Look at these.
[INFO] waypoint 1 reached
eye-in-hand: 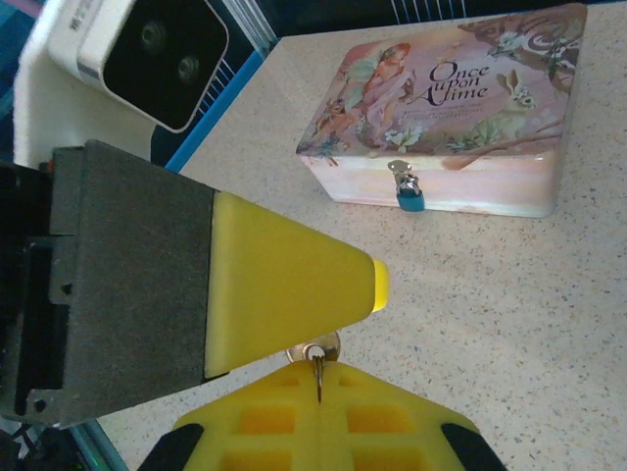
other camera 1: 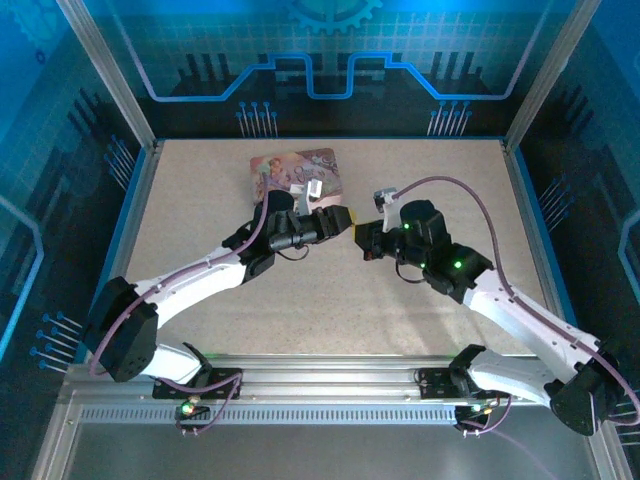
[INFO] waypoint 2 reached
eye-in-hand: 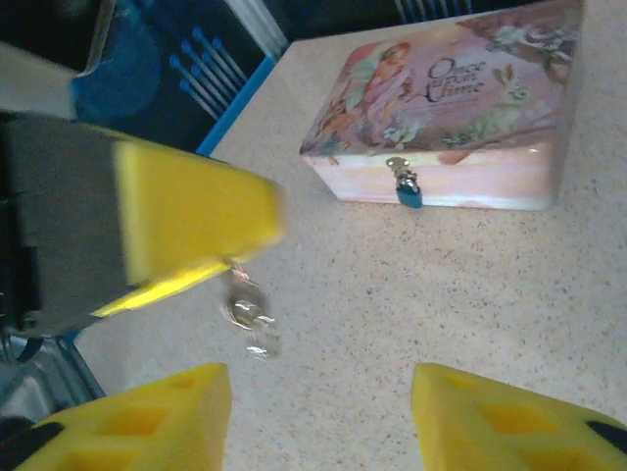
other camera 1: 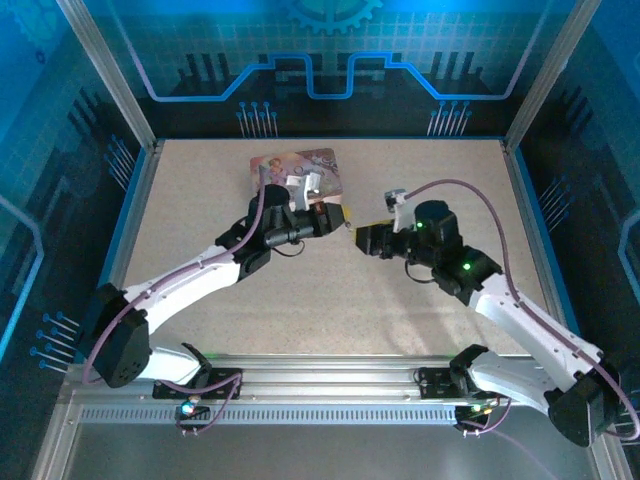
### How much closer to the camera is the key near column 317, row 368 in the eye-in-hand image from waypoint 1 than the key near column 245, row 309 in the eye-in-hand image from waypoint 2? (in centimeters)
2.7 centimeters.

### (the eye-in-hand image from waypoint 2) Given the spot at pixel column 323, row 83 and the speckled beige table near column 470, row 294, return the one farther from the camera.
The spot at pixel column 323, row 83.

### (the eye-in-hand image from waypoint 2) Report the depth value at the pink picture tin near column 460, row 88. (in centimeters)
34.7 centimeters.

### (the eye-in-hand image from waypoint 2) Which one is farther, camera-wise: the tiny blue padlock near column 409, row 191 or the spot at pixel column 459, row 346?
The tiny blue padlock near column 409, row 191.

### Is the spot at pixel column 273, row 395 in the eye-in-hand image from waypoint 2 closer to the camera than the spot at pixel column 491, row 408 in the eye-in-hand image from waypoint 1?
No.

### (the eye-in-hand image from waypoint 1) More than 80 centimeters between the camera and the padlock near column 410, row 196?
No.

